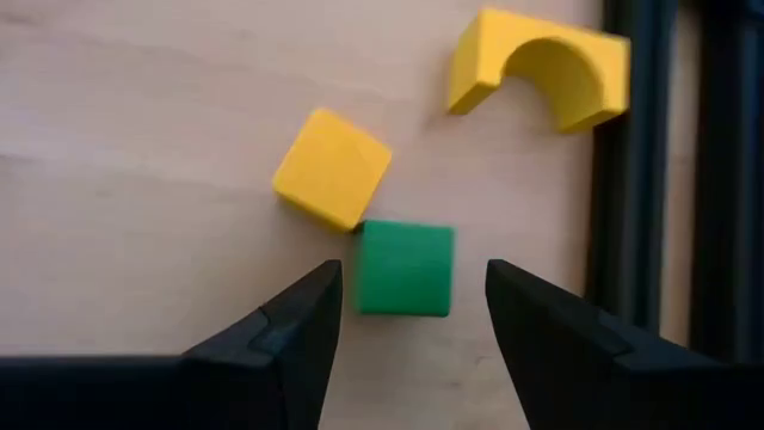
**Question:** In the camera's view, would moving the gripper a little to the right bring it sideways nearer to the yellow arch?
**Answer:** Yes

**Question:** If this photo were mirrored horizontally, which would appear on the right, the yellow arch or the yellow cube at pixel (332, 166)?
**Answer:** The yellow cube

